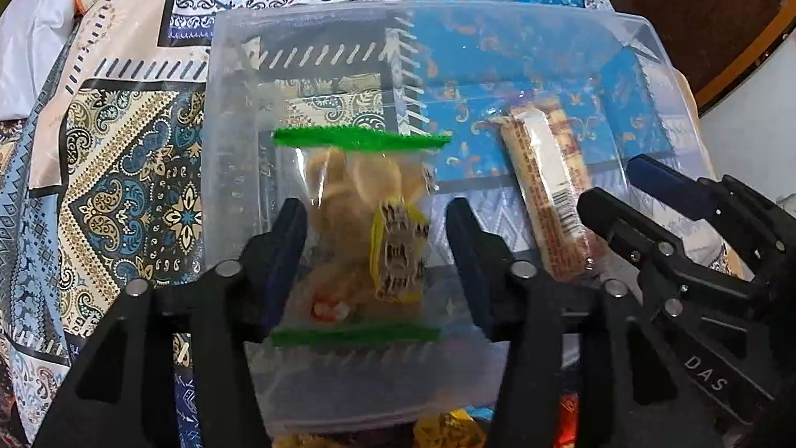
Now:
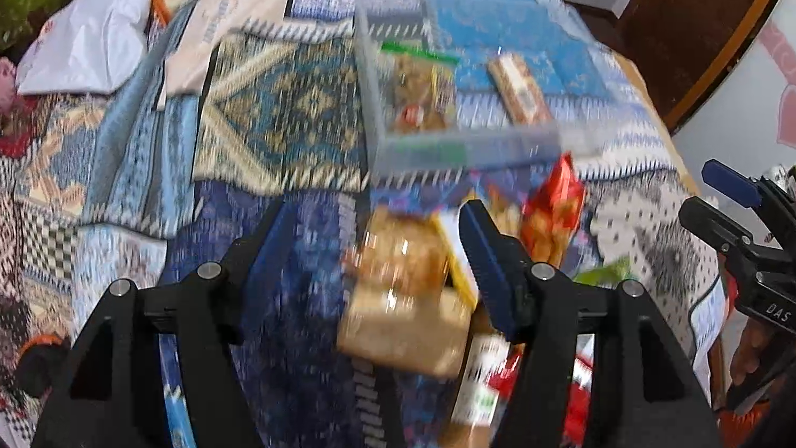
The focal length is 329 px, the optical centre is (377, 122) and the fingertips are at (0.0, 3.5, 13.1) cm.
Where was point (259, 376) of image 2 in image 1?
out of view
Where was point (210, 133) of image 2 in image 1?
[67, 265]
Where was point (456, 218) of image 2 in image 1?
out of view
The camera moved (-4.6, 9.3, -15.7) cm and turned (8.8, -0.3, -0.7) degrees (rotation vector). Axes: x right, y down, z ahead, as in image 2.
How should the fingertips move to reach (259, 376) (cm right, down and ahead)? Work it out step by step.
Match in image 1: out of view, so can't triangulate
Depth: about 14.6 cm
Right of the camera: about -7.2 cm
Down from the camera: about 15.5 cm
Offset = (right, down, depth) - fingertips = (-7.2, 15.5, 14.6) - (0.0, 3.5, 13.1) = (-7.2, 12.0, 1.5) cm
Between the fingers? no
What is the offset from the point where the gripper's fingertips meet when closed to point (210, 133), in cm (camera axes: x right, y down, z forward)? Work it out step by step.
Match in image 1: (67, 265)
Lens distortion: too large to triangulate
Depth: about 26.2 cm
Right of the camera: about -14.7 cm
Down from the camera: about 1.0 cm
Offset = (right, down, depth) - fingertips = (-14.7, 1.0, 26.2) - (0.0, 3.5, 13.1) = (-14.7, -2.5, 13.1) cm
Between the fingers? no
